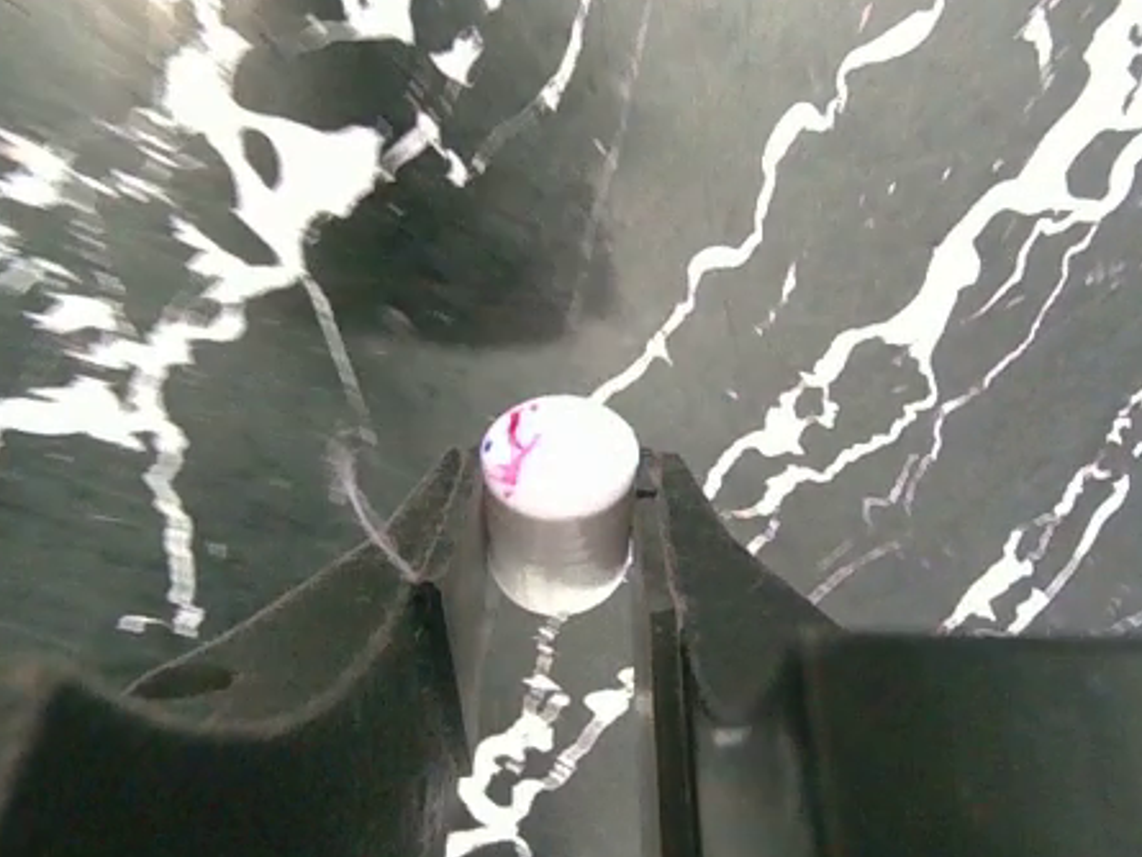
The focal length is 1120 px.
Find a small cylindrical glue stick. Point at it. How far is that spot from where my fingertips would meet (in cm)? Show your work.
Where the fingertips would meet: pixel (561, 474), depth ≈ 14.9 cm
Small cylindrical glue stick: pixel (560, 447), depth ≈ 13.6 cm
Ahead = object depth - fingertip depth = 13.6 - 14.9 = -1.3 cm
Right of the fingertips ≈ 0.1 cm
Down from the fingertips ≈ -0.5 cm
Total distance = √(ahead² + right² + down²) = √((-1.3)² + 0.1² + (-0.5)²) = 1.4 cm
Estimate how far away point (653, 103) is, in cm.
15.3
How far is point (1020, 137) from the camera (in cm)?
16.6
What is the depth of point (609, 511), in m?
0.13
